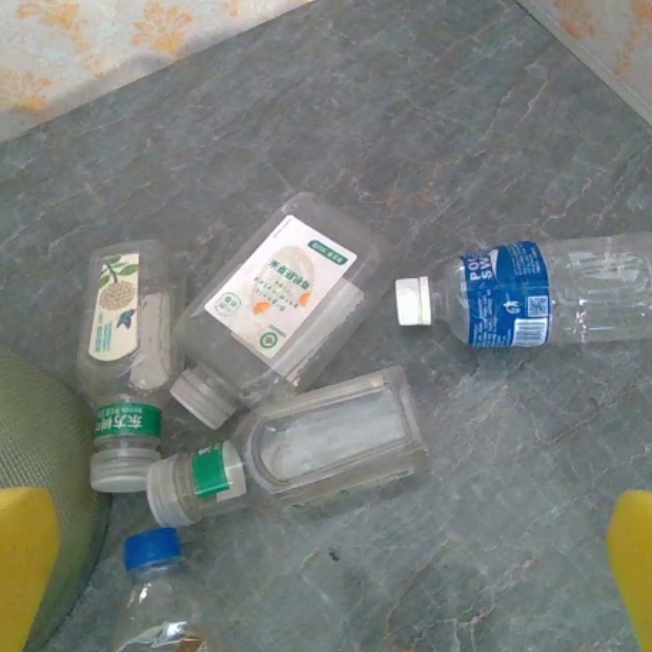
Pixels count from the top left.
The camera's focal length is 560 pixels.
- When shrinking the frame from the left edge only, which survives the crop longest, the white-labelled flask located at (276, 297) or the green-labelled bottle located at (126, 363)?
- The white-labelled flask
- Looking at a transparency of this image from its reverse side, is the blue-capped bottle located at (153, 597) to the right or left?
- Right
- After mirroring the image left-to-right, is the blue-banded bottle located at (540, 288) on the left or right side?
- Left
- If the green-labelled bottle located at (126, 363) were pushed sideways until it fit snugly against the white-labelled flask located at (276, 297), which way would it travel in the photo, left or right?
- Right
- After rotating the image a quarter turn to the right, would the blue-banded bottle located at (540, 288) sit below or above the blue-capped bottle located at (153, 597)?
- Below
